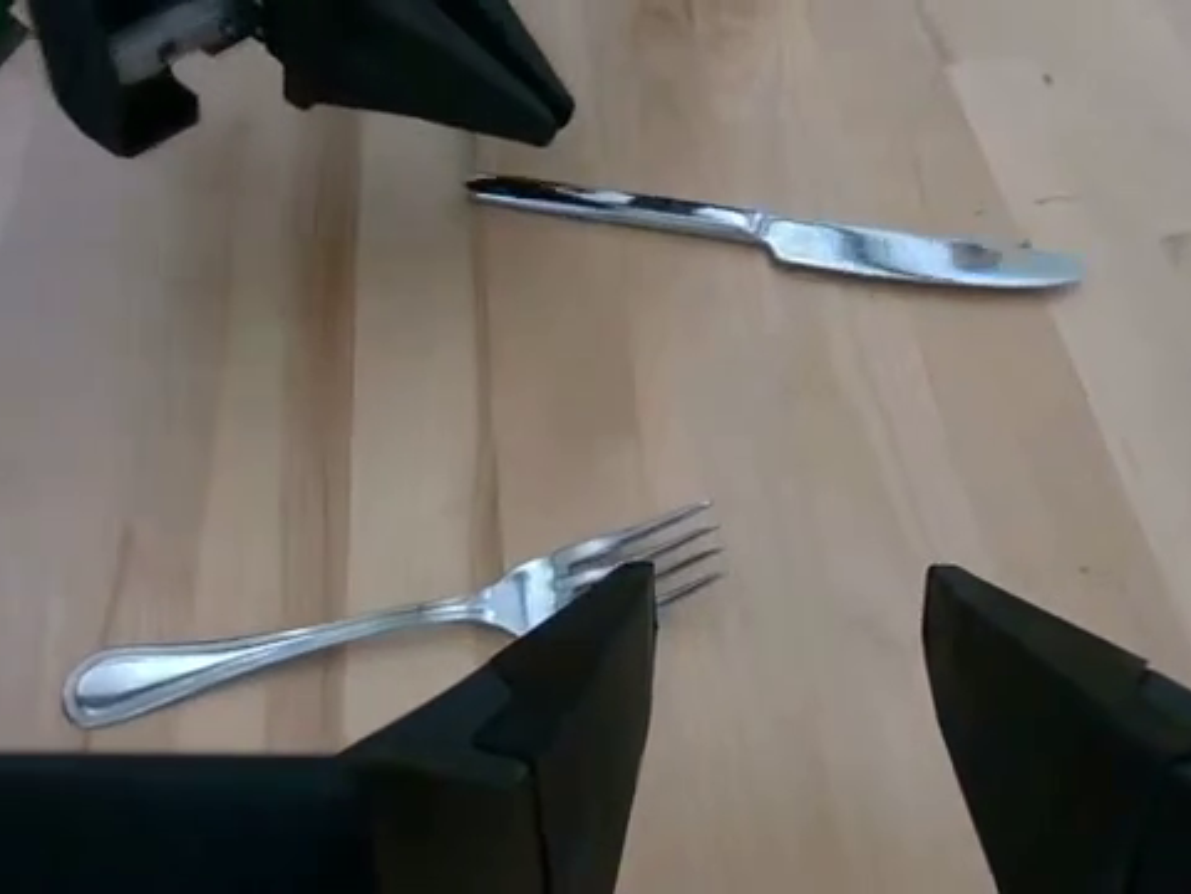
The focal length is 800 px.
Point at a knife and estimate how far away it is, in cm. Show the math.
Position in the image: (894, 257)
Edge pixels: (473, 196), (1077, 280)
Size in pixels = √((1077 - 473)² + (280 - 196)²) = 610 px
Real size ≈ 22.2 cm
Distance = focal length · real size / size in pixels = 800 · 22.2 / 610 = 29.1 cm
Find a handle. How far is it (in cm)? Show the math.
Position in the image: (651, 212)
Edge pixels: (467, 185), (759, 227)
Size in pixels = √((759 - 467)² + (227 - 185)²) = 295 px
Real size ≈ 11.3 cm
Distance = focal length · real size / size in pixels = 800 · 11.3 / 295 = 30.6 cm
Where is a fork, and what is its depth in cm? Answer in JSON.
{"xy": [127, 681], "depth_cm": 22.8}
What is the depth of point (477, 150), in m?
0.32
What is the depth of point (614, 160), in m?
0.31
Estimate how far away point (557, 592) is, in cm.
23.4
